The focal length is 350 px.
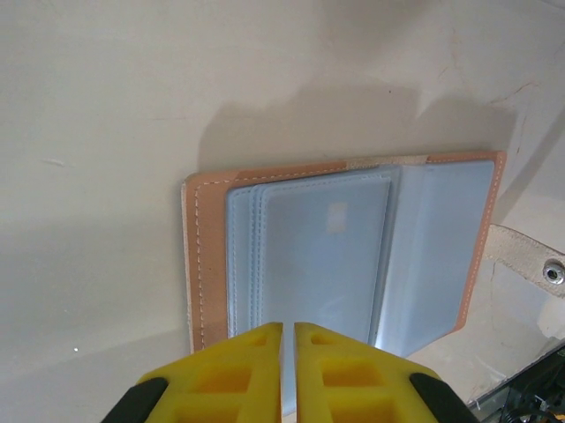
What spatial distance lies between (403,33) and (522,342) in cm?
28.4

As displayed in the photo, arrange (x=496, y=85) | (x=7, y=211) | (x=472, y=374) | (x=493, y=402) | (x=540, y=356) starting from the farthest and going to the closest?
(x=540, y=356) → (x=493, y=402) → (x=472, y=374) → (x=496, y=85) → (x=7, y=211)

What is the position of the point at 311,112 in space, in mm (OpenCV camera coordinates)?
(9, -32, 113)

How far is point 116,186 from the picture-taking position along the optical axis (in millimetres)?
90

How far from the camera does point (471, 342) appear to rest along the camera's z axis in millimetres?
234

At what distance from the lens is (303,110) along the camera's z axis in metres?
0.11

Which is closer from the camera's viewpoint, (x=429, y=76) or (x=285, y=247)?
(x=285, y=247)

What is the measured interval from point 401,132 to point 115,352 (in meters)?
0.13

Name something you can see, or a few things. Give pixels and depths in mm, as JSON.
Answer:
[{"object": "open card holder", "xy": [212, 256], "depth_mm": 105}]

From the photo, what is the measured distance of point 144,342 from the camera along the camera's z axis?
0.11m

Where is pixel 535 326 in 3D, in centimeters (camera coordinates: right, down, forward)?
(21.3, 9.8, 29.0)

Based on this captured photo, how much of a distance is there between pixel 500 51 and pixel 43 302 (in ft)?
0.65

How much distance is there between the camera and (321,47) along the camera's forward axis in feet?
0.35

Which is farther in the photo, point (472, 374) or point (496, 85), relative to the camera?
point (472, 374)

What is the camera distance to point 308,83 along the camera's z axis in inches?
4.32

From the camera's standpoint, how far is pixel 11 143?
7.6 cm

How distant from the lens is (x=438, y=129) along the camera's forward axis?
0.487 feet

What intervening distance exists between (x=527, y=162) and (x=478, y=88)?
7.3 cm
